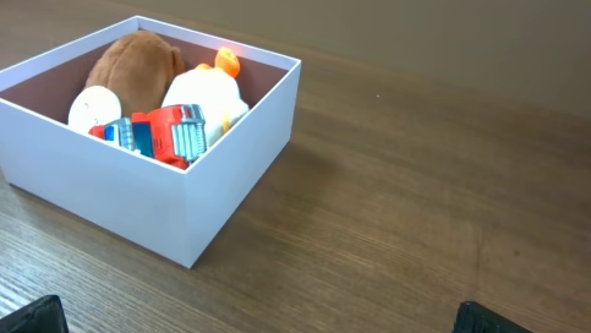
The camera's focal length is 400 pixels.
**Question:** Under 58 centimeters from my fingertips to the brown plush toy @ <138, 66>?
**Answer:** yes

